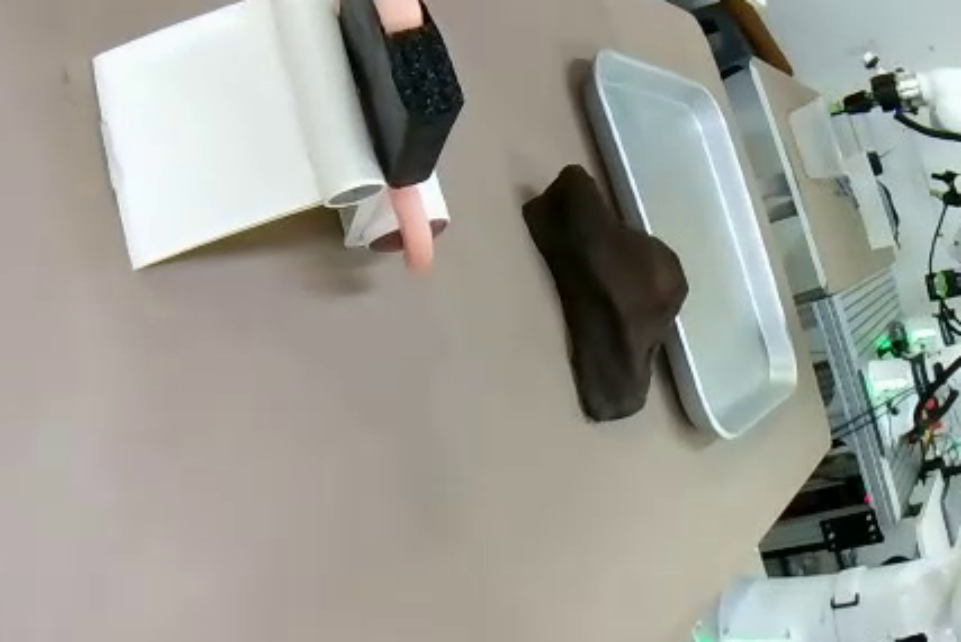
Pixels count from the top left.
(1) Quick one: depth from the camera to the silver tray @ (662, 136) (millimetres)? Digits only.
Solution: 792
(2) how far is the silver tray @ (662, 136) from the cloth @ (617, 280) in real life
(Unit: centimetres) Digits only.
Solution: 31
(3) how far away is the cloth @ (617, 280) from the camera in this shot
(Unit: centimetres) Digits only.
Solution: 56
